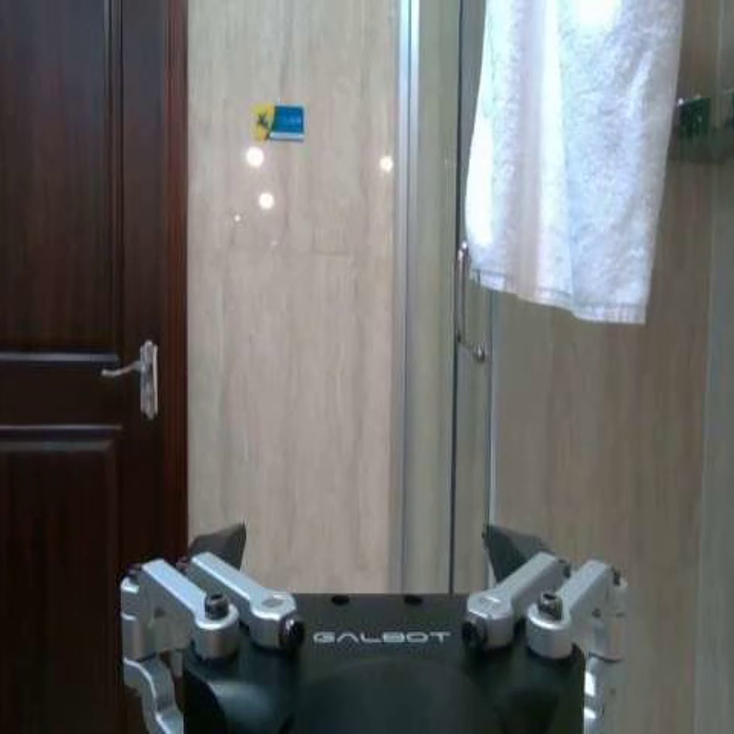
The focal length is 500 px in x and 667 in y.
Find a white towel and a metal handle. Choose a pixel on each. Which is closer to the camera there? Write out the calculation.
White towel: at (577, 72), depth ≈ 59.8 cm
Metal handle: at (146, 366), depth ≈ 131.1 cm
Comparison: 59.8 < 131.1
Closer to the camera: white towel
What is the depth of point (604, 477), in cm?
141.0
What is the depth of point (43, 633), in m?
1.313
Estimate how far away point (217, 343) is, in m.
1.250
